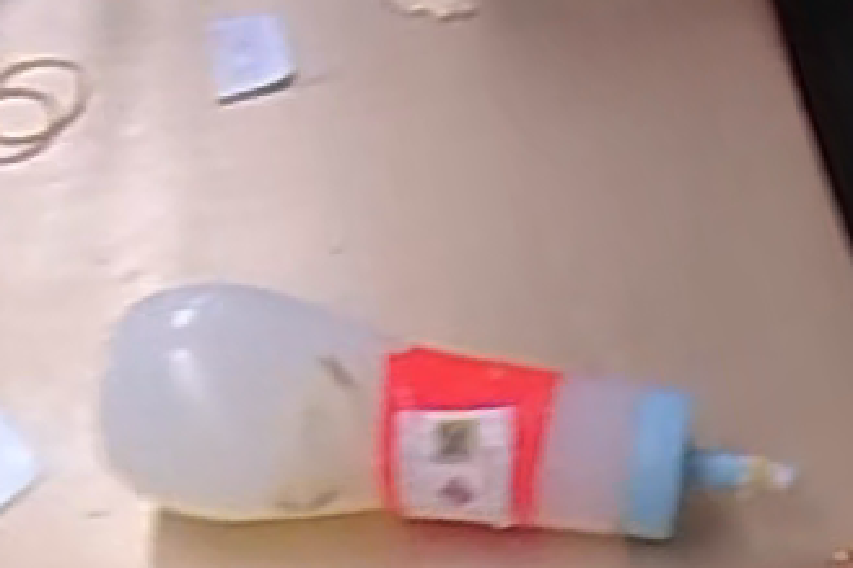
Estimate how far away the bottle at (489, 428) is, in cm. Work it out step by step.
Edges: (105, 375), (790, 486)
True size ~ 21.3 cm
Size in the image = sqrt((790 - 105)**2 + (486 - 375)**2) = 694 px
Focal length ~ 1590 px
Depth = focal length * true size / size in the image = 1590 * 21.3 / 694 = 48.8 cm
